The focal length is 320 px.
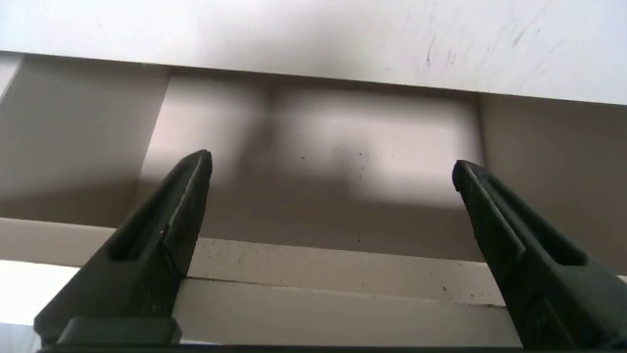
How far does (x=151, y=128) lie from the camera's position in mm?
328

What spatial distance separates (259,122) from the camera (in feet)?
1.099

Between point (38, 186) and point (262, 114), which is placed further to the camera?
point (262, 114)

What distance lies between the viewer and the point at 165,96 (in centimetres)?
34.6

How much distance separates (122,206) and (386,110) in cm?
27.7

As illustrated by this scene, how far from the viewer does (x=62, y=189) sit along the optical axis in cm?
22.5

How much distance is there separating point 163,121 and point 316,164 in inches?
6.63

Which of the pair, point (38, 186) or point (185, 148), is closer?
point (38, 186)

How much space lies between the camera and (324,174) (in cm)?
32.0

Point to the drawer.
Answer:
(323,196)

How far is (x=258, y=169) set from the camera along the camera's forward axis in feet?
1.054

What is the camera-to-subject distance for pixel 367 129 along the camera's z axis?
33.5 centimetres

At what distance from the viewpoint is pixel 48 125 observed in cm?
20.5

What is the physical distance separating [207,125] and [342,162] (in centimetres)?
14.5

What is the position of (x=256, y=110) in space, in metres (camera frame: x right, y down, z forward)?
(-0.060, -0.068, 0.340)

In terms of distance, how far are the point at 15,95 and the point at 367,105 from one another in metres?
0.284

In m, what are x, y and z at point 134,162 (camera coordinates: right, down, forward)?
(-0.171, -0.012, 0.307)
